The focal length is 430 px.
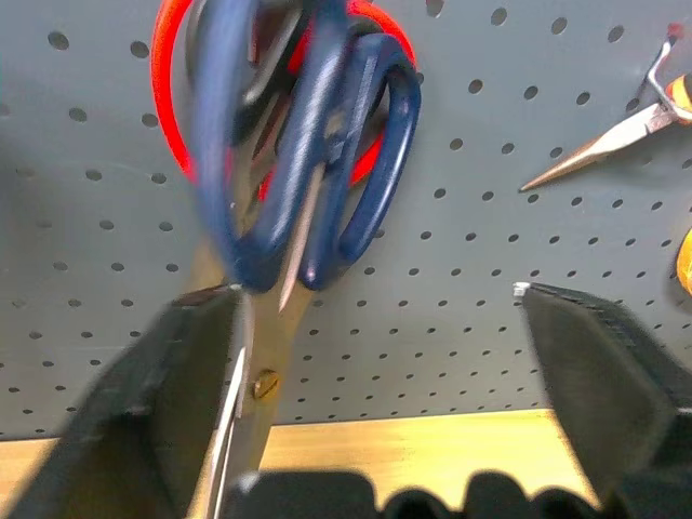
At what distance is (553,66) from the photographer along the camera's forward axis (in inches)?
6.62

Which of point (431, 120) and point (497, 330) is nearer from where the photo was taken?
point (431, 120)

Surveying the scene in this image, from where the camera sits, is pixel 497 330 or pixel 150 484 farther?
pixel 497 330

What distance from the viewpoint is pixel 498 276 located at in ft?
0.782

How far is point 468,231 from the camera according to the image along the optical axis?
0.707 ft

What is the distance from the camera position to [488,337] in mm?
273

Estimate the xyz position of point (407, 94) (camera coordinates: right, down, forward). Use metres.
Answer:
(0.022, -0.061, 0.154)

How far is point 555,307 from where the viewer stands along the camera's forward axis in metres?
0.092

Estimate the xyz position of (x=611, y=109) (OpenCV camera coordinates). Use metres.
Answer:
(0.116, -0.067, 0.183)

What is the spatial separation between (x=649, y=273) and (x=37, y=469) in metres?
0.298

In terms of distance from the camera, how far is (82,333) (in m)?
0.226

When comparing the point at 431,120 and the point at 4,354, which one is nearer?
the point at 431,120

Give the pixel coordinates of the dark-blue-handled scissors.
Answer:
[314, 162]

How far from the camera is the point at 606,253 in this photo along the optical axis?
0.778 feet

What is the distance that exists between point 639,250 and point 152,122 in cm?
25.8

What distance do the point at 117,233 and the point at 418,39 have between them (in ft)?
0.496

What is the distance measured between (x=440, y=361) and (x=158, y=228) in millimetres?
191

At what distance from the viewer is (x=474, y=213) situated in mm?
209
